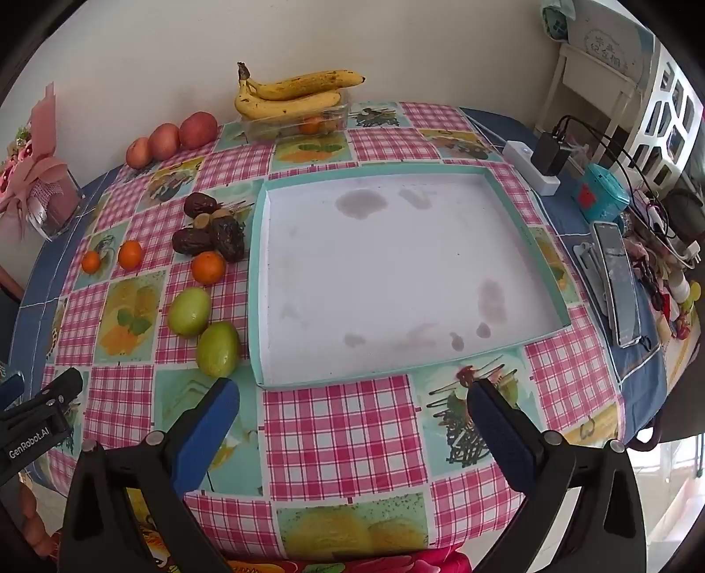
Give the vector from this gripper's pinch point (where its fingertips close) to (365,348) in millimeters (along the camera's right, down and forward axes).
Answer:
(11, 2, 98)

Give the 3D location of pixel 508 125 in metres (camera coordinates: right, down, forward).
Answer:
(0.360, -0.408, 0.443)

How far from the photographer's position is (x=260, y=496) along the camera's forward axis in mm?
167

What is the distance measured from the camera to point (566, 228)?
29.5 centimetres

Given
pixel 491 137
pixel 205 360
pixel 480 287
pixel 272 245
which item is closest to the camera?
pixel 205 360

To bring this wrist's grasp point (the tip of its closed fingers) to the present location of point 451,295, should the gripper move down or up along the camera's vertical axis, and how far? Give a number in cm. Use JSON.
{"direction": "up", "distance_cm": 4.4}

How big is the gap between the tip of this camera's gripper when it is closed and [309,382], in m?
0.071

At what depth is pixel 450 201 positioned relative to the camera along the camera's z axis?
0.999 ft

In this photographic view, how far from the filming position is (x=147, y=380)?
8.31 inches

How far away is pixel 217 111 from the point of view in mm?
412

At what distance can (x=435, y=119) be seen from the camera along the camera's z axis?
1.379 ft

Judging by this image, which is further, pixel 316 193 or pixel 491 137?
pixel 491 137

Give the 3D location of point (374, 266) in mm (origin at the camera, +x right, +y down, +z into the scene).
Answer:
(23, -36, 263)

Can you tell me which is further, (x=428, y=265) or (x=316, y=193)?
(x=316, y=193)

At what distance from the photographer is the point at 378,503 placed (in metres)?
0.165

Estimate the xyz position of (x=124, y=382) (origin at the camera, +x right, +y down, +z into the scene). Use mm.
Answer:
(-247, 87, 208)

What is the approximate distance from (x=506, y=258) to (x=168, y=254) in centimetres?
40.7

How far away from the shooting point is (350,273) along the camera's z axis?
0.259 m

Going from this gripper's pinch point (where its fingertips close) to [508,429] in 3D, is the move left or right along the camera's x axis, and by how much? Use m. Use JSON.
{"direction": "right", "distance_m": 0.048}

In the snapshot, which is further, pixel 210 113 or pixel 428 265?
pixel 210 113

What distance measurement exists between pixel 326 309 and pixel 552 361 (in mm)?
234

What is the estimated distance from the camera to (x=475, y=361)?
0.220m

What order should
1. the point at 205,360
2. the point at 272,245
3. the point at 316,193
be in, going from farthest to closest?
the point at 316,193 → the point at 272,245 → the point at 205,360

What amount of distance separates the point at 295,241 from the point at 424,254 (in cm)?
13.5

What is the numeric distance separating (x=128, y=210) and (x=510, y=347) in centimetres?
58.2

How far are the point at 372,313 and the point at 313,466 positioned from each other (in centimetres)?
14.0

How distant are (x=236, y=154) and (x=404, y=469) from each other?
18.84 inches
